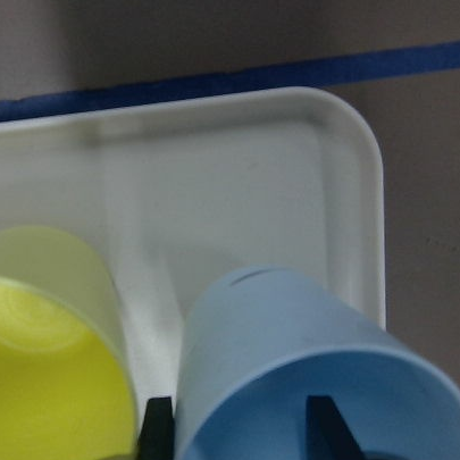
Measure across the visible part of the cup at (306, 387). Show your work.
Physical size ≈ 8.4 cm
Opposite edges: (178, 387), (457, 387)
Apparent size = 457 - 178 = 279 px
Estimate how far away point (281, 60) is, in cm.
19.4
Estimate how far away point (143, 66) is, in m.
0.189
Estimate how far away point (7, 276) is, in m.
0.136
